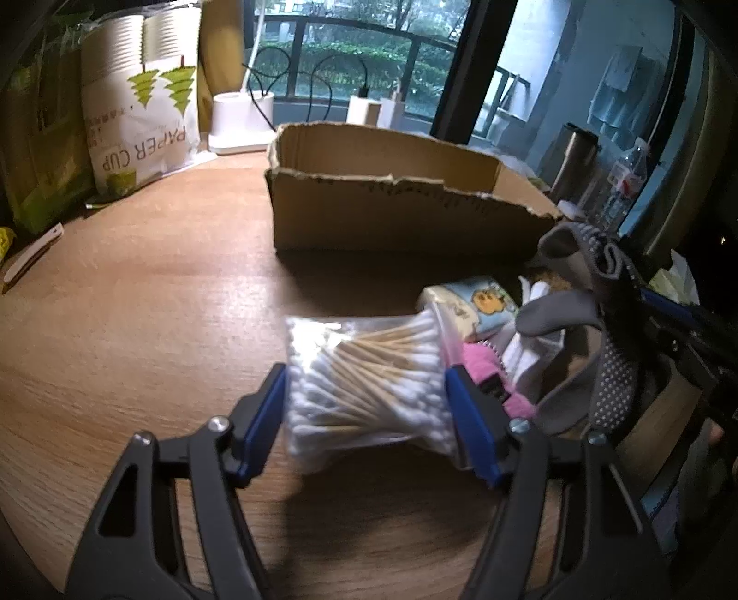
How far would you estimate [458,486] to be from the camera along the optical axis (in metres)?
0.119

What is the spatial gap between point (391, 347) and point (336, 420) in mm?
40

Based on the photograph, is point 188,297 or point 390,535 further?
point 188,297

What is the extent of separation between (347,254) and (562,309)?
15.6 cm

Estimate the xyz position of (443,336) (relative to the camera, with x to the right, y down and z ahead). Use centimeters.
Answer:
(3.6, 1.8, 12.9)

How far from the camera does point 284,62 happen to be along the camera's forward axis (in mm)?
1305

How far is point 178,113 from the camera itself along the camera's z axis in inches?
8.20

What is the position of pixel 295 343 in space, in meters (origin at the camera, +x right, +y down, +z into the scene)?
(-0.030, 0.019, 0.116)

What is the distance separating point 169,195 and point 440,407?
302mm

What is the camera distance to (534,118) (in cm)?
158.4

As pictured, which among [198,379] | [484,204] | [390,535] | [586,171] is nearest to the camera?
[390,535]

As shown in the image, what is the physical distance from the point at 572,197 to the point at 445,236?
0.446 meters

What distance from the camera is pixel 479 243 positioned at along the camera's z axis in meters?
0.228

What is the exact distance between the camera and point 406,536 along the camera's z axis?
0.098 m

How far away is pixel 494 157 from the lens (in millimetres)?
291

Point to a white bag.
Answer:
(138,114)

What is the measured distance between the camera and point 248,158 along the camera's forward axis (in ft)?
1.005

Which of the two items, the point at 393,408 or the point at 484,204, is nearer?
the point at 393,408
